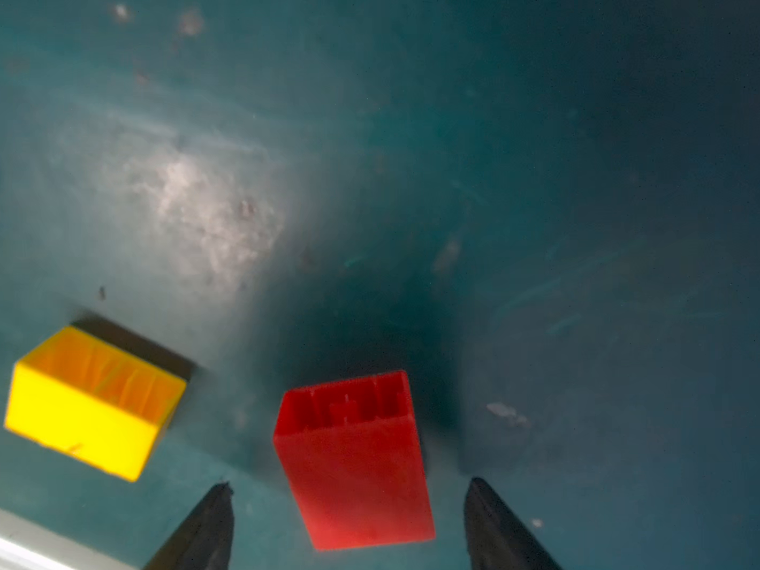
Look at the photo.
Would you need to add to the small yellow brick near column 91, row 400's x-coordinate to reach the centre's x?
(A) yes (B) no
A
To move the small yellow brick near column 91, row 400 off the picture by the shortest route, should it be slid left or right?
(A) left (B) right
A
